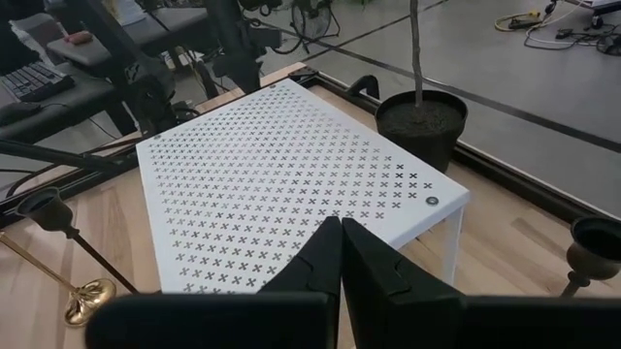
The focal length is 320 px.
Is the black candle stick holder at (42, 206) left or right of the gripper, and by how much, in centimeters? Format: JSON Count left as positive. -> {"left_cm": 23}
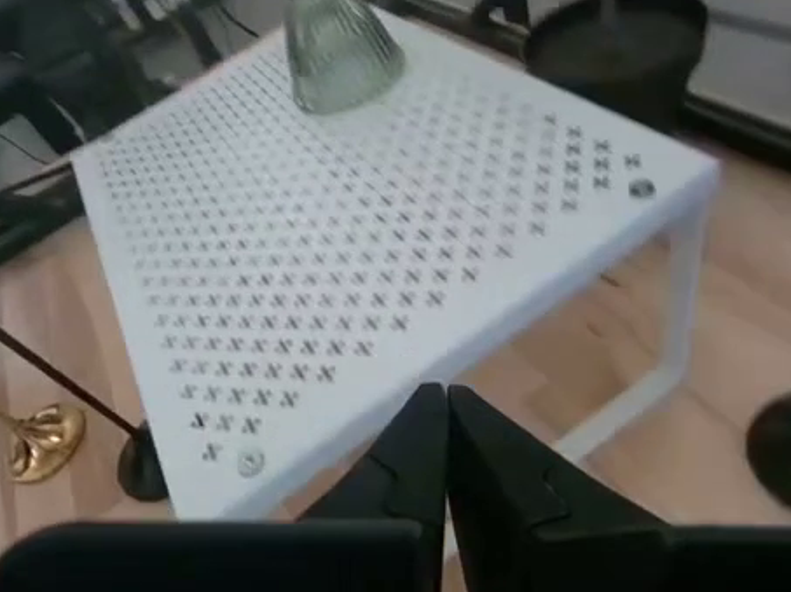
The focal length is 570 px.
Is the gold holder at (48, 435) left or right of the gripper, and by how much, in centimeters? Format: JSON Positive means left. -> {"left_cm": 28}
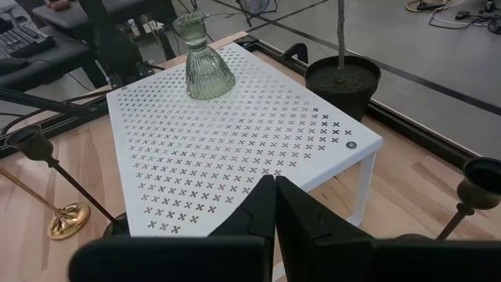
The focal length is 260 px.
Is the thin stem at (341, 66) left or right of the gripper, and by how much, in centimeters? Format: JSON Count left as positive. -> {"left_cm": -14}
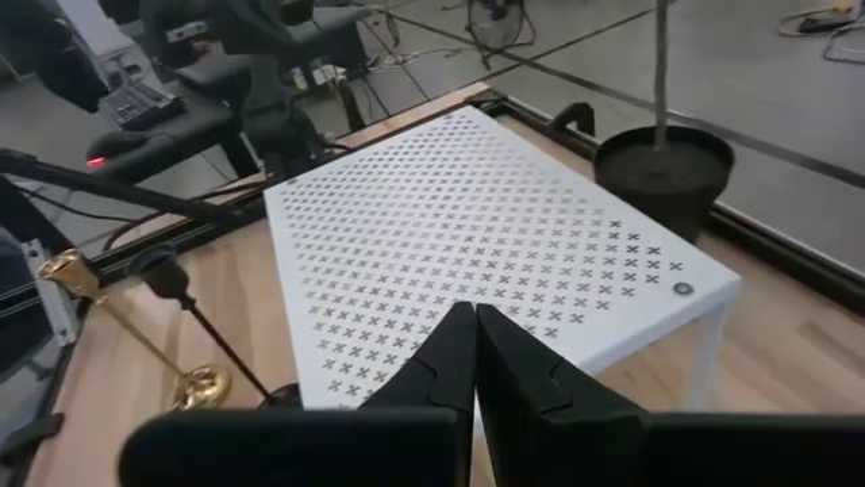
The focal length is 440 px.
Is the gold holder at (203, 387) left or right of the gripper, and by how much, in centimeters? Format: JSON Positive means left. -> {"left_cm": 25}
